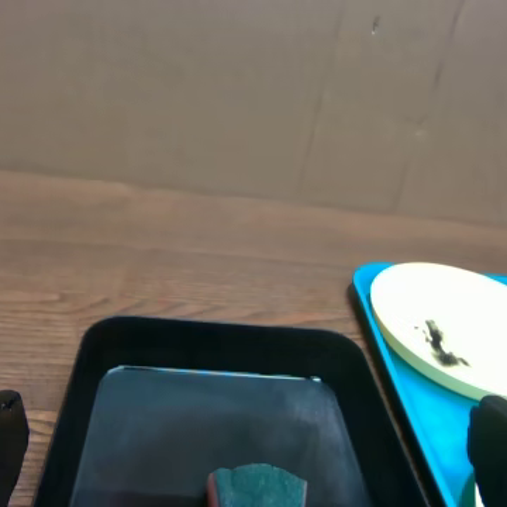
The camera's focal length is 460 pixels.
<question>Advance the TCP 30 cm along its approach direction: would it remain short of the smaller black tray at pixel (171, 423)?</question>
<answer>no</answer>
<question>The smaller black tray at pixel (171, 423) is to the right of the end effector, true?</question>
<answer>no</answer>
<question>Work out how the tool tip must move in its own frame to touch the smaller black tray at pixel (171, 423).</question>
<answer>left by 4.9 cm, down by 14.8 cm, forward by 13.9 cm</answer>
